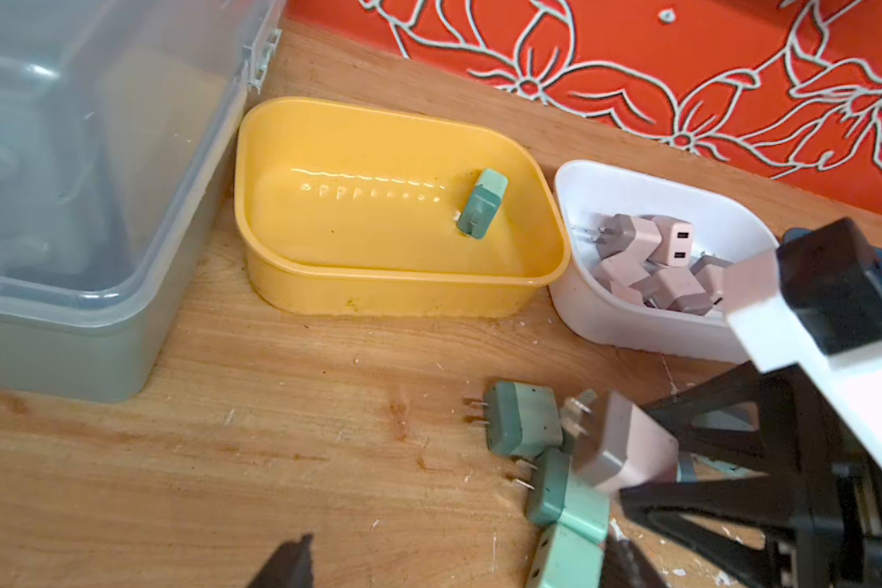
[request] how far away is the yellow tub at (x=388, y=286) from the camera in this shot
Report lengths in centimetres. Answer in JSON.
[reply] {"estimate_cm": 35.2}
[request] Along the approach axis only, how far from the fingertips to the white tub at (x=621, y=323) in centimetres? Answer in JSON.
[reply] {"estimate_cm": 28.6}
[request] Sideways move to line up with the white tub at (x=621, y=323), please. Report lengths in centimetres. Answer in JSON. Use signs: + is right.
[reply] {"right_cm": 13.2}
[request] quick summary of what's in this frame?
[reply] A wooden tabletop with a yellow tub, a white tub and a grey lidded container, plus pink and green plug adapters, one of the pink ones held up by a black gripper.
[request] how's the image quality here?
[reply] Bright and mostly sharp
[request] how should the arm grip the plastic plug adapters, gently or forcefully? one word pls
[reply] Gently
